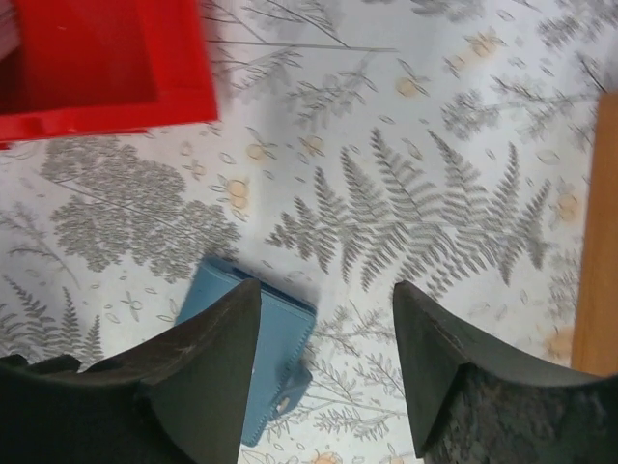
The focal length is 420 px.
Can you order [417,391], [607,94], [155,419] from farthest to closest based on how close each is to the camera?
[607,94] → [417,391] → [155,419]

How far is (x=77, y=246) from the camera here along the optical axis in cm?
27.0

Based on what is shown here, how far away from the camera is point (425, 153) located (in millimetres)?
223

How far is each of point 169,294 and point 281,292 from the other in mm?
73

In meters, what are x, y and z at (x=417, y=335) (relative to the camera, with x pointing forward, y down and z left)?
(0.108, 0.027, -0.029)

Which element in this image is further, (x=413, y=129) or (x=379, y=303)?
(x=379, y=303)

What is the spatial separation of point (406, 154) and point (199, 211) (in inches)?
4.89

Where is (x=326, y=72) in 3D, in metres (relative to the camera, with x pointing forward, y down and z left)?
(0.221, -0.085, -0.010)

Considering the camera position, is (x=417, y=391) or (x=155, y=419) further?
(x=417, y=391)

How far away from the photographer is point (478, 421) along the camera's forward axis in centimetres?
6.4

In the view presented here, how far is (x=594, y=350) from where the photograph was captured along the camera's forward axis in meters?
0.209

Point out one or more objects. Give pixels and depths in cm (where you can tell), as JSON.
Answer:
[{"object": "red bin", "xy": [89, 105]}, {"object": "card holder", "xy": [288, 333], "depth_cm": 23.9}]

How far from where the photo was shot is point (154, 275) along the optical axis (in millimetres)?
267

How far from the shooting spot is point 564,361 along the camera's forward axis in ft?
0.782

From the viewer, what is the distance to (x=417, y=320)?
0.108 metres

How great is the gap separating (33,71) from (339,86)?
0.578ft

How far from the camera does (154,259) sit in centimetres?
26.4
